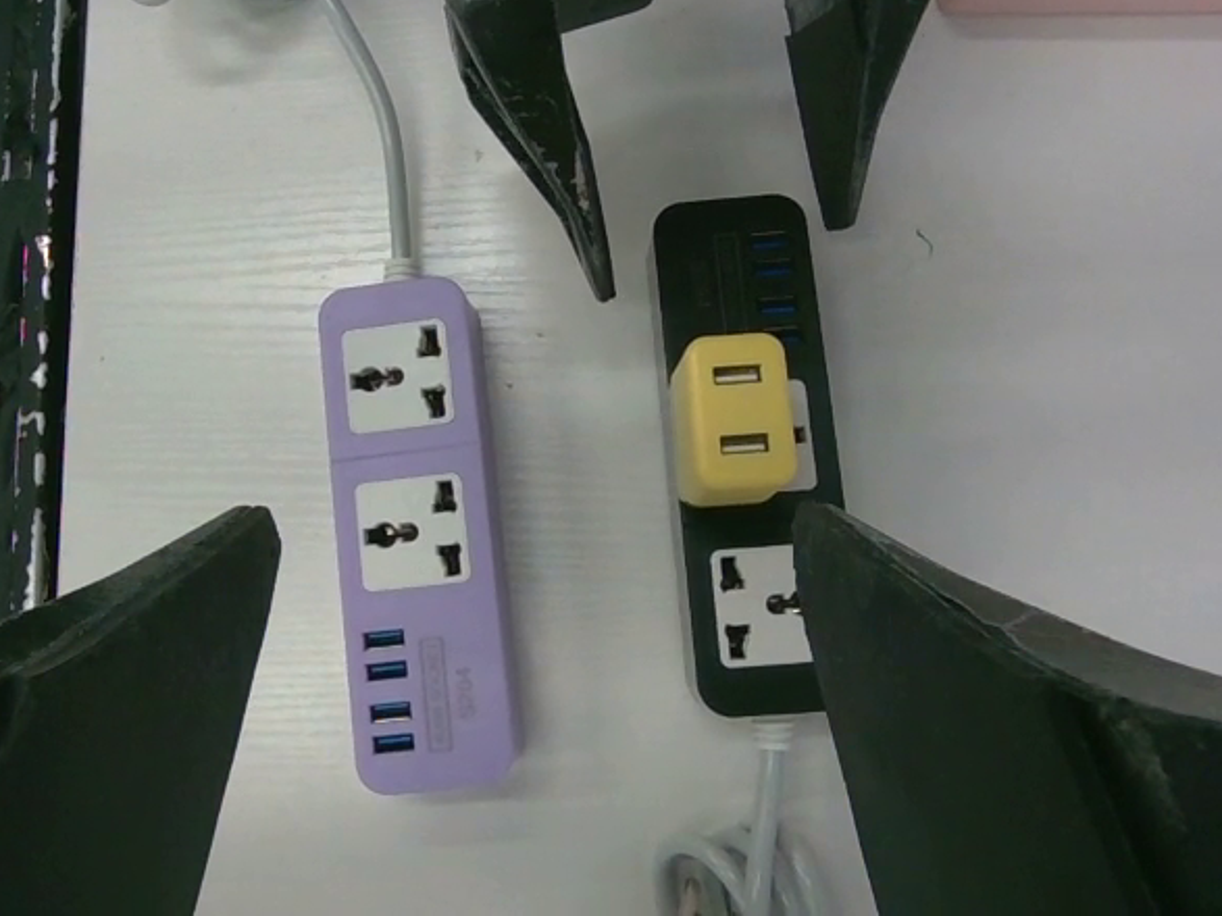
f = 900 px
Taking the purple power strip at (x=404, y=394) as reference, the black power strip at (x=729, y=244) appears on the right side in the photo.
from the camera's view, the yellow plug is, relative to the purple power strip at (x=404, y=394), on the right.
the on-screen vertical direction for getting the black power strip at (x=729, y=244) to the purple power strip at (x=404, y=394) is down
